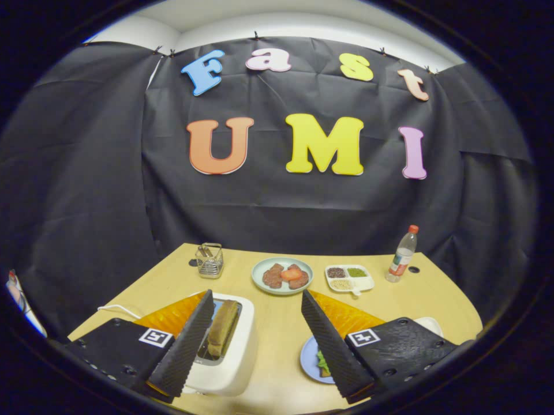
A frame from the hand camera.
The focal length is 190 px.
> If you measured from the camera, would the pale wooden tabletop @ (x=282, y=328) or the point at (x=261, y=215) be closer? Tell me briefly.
That's the pale wooden tabletop @ (x=282, y=328).
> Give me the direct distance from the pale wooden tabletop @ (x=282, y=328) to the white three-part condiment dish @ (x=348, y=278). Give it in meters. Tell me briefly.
Around 0.314 m, point to point.
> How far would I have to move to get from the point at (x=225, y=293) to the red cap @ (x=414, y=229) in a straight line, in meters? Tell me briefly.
Roughly 0.622 m in a straight line.
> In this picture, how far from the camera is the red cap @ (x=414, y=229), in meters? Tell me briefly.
Roughly 0.468 m.
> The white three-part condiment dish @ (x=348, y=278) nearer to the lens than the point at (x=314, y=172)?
yes
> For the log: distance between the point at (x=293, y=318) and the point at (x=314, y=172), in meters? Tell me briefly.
The distance is about 0.656 m.
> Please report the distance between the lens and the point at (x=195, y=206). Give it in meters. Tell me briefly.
Roughly 0.811 m from the viewpoint.
